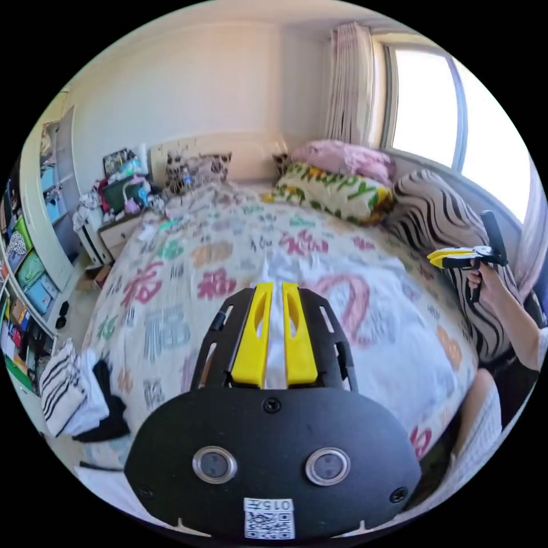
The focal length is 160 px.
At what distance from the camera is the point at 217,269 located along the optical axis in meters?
0.58

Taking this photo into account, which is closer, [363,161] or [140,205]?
[363,161]

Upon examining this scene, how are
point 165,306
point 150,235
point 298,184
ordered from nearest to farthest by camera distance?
point 165,306 → point 150,235 → point 298,184

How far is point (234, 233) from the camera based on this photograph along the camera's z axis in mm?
792

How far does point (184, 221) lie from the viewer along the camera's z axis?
944 mm

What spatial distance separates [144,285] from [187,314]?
0.25 meters

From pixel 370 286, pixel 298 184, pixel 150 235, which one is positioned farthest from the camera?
pixel 298 184

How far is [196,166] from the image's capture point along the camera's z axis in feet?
3.94

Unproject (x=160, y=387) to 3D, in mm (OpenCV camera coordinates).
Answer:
(-278, 259, 271)

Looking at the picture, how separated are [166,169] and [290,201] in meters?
1.31

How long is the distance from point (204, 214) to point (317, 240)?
0.81 metres

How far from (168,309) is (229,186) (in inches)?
47.23

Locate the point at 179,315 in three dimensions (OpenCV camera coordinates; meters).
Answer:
(-0.295, 0.111, 0.429)

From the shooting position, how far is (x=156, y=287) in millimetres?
501

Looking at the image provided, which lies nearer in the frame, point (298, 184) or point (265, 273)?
point (265, 273)

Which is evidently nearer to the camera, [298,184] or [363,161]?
[363,161]

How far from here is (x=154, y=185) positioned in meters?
1.22

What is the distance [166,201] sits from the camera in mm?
1138

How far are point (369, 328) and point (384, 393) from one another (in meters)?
0.19

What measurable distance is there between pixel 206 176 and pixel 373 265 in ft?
5.23

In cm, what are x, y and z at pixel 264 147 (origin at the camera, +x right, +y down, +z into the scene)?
(-14.9, -155.8, 151.7)

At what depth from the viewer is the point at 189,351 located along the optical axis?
13.87 inches

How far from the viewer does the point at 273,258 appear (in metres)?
0.63
